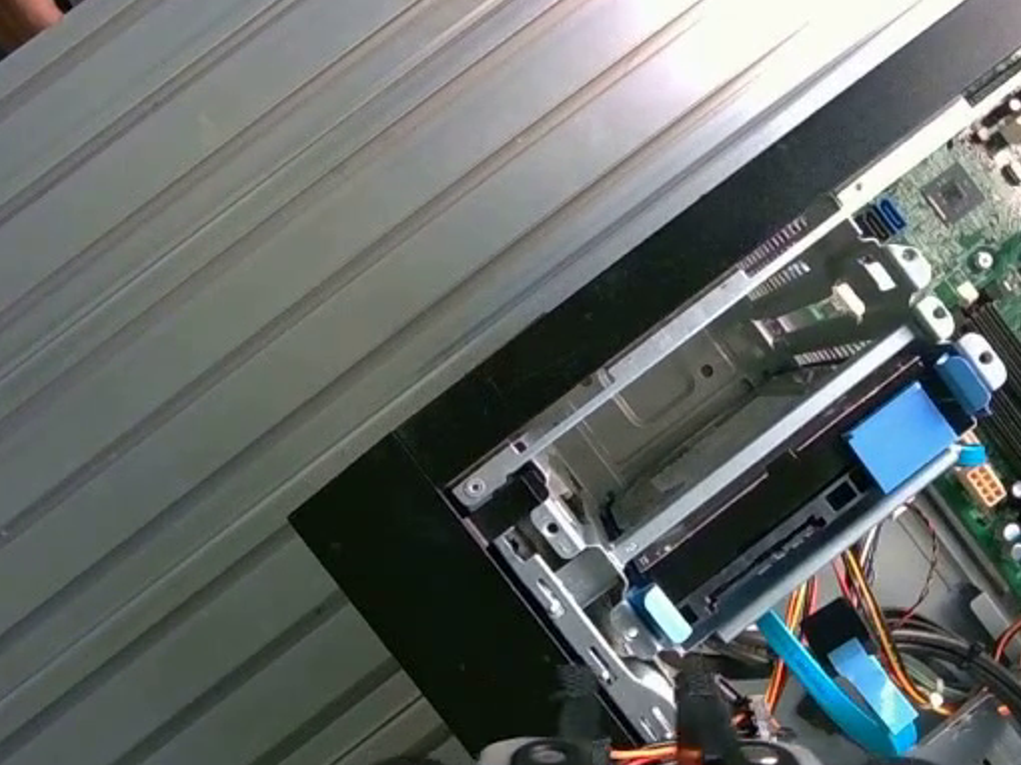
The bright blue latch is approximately twenty-six millimetres in width.
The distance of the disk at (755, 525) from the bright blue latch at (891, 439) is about forty-five millimetres.
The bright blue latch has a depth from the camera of two hundred twenty millimetres.
